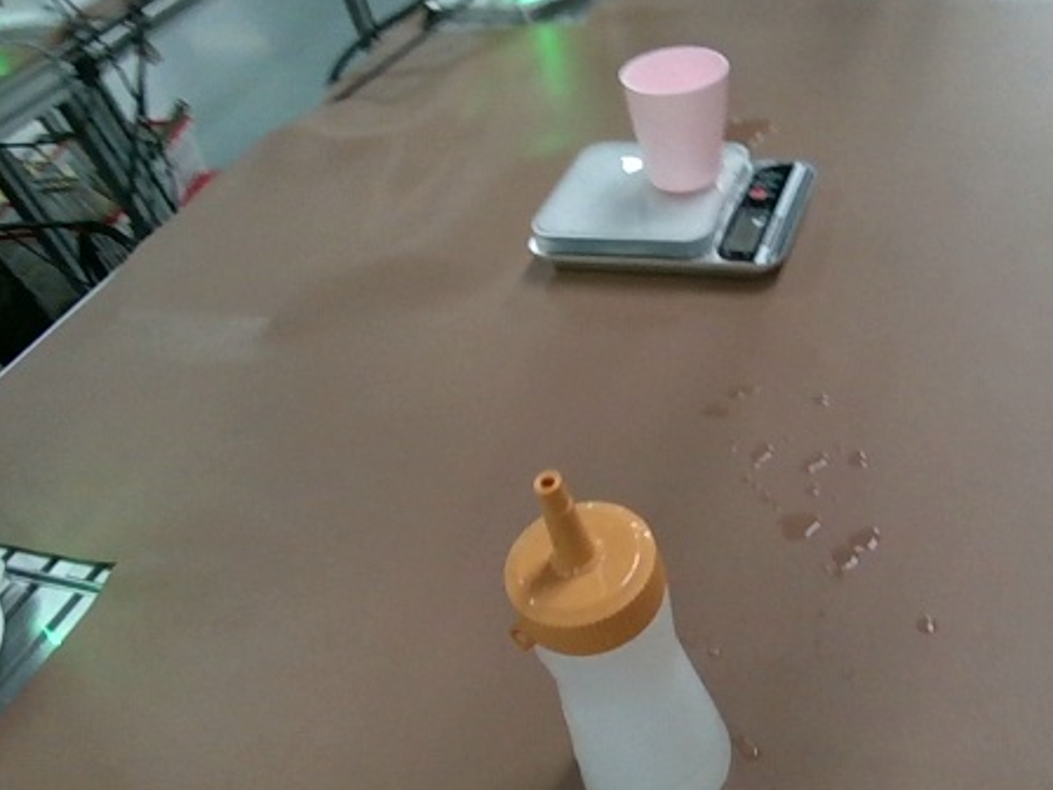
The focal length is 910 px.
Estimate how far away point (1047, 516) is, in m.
0.487
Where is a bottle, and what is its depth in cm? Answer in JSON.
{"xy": [588, 588], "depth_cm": 29.0}
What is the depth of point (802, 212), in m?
0.702
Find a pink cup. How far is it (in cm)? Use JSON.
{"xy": [678, 85], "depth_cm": 63.7}
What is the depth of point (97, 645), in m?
0.532
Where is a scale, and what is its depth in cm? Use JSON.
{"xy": [602, 219], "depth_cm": 69.1}
